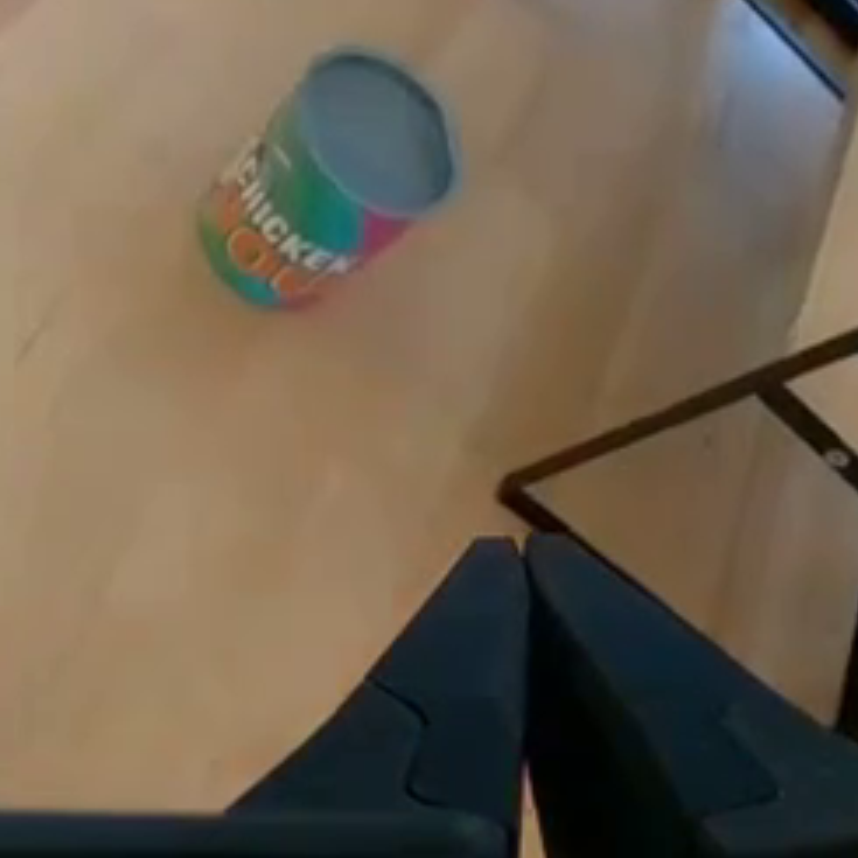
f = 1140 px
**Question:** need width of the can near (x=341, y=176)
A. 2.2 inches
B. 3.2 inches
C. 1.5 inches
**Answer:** A.

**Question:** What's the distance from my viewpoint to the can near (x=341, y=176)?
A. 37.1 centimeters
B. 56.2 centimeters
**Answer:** A.

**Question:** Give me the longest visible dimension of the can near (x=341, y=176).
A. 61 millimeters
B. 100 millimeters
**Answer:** B.

